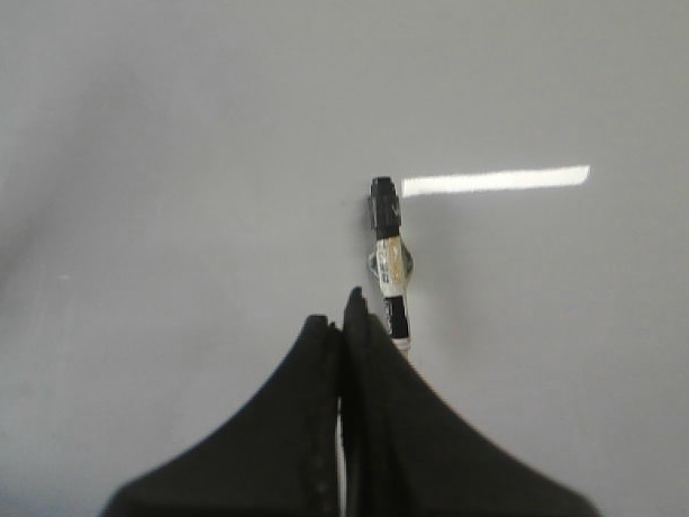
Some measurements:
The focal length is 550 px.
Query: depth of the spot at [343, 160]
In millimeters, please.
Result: 375 millimeters
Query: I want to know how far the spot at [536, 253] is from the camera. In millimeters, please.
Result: 373 millimeters
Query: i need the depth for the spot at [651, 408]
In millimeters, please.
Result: 379 millimeters
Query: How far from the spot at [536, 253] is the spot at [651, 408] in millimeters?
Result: 129 millimeters
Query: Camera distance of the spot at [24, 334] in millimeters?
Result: 391 millimeters
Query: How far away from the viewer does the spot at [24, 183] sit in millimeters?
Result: 386 millimeters
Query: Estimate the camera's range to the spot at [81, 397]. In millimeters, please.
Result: 393 millimeters
